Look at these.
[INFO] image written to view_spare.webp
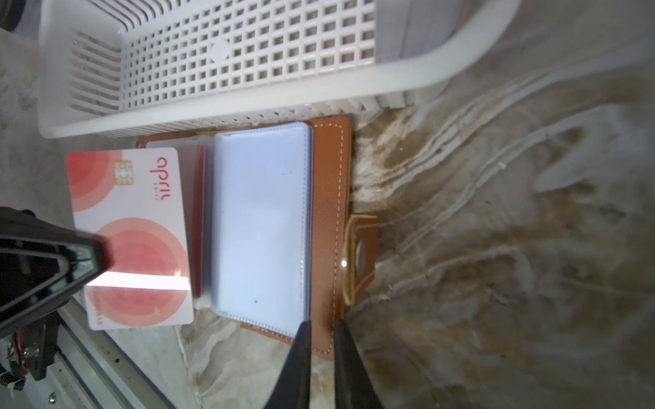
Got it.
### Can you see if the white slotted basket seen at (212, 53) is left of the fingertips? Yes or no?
yes

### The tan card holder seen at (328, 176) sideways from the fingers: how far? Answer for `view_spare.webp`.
0.4 centimetres right

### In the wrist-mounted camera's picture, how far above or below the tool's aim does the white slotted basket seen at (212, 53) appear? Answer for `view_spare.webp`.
10.1 centimetres up

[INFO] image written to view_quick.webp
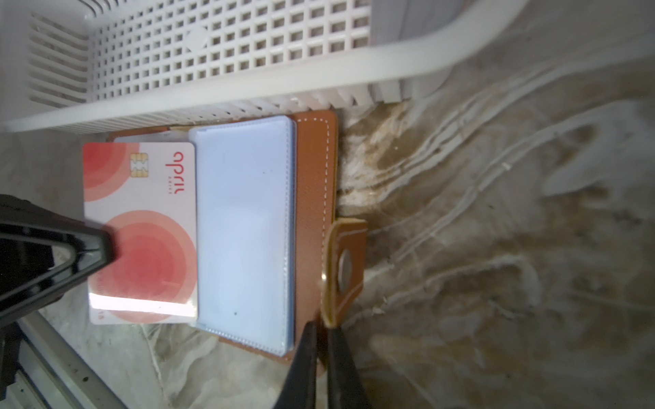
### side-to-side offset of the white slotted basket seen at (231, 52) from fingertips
4.6 centimetres left

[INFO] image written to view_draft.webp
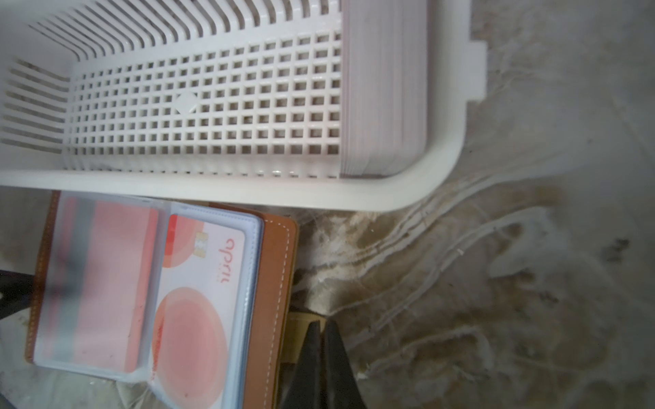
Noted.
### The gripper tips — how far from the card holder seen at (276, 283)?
2.7 centimetres

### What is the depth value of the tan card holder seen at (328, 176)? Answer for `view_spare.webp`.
10.4 centimetres

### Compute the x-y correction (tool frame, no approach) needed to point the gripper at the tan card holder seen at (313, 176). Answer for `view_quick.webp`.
0.3 centimetres left, 5.4 centimetres up

